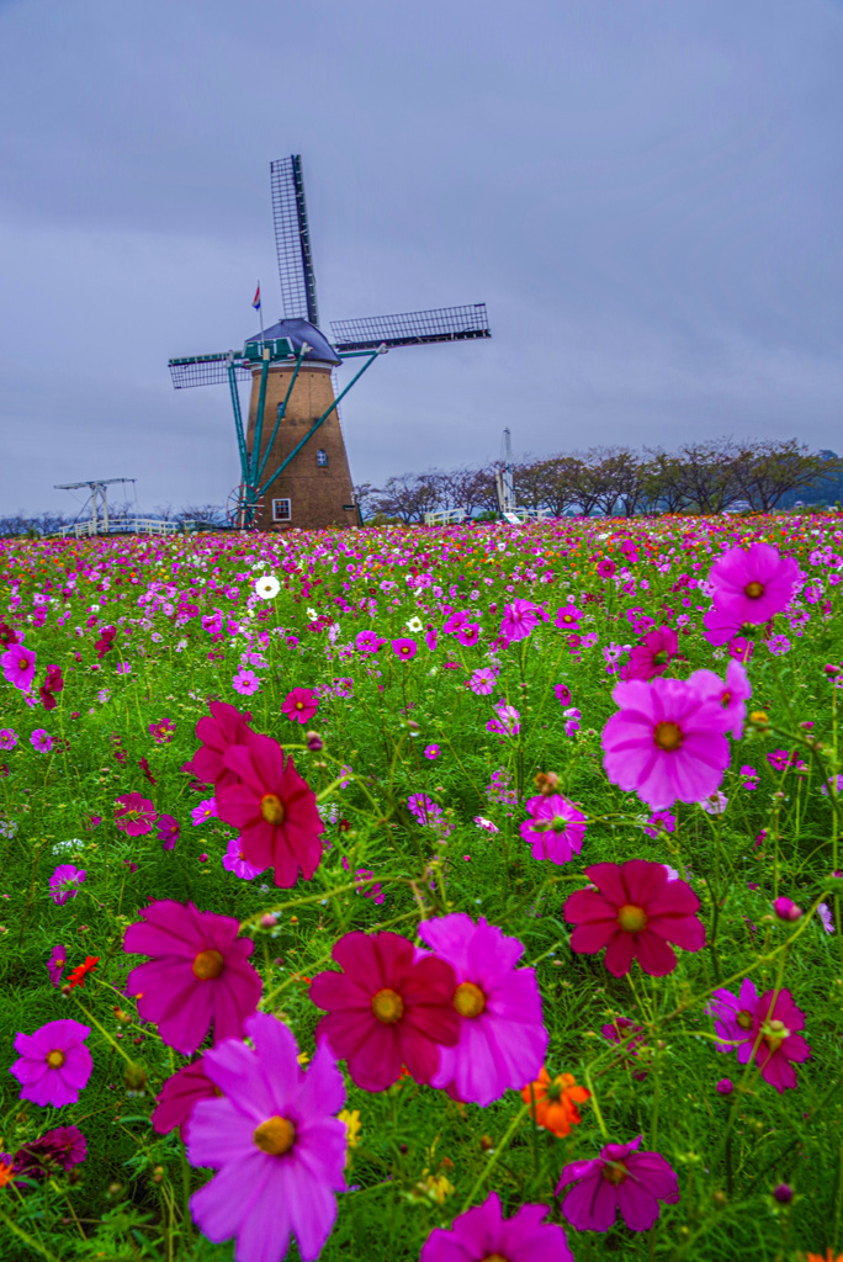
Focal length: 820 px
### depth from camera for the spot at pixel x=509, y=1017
The camera is 38.2 centimetres from the spot at pixel x=509, y=1017.

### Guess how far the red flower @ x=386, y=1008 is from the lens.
Roughly 37.6 centimetres.

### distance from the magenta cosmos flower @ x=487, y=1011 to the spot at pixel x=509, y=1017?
That's roughly 1.2 centimetres.

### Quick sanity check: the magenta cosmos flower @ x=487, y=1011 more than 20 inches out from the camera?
no

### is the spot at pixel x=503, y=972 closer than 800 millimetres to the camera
yes

